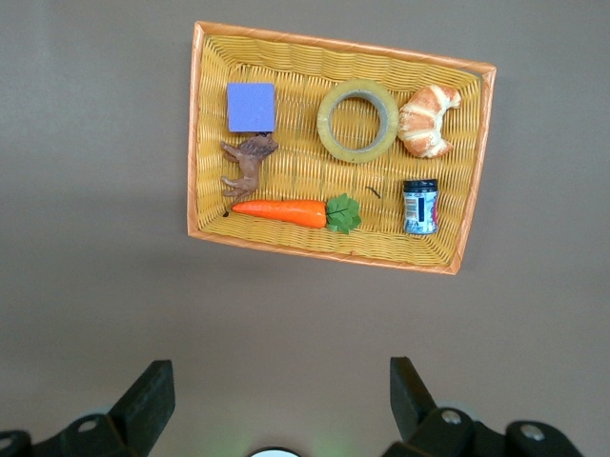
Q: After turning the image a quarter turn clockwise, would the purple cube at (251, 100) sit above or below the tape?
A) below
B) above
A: B
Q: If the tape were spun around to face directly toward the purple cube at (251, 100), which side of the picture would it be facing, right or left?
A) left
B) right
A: A
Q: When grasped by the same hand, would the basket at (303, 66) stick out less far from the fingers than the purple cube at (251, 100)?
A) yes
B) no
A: B
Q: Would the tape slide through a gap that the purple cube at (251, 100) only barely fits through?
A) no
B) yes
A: A
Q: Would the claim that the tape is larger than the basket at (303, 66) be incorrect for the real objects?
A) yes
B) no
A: A
